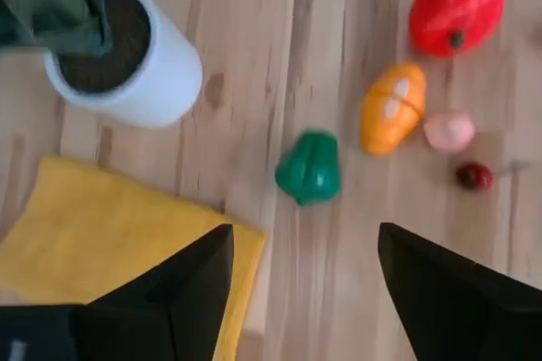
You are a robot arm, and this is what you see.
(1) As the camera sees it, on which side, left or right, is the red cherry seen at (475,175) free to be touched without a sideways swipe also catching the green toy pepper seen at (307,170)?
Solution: Right.
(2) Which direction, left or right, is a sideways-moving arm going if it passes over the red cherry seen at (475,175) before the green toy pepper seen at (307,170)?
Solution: Left.
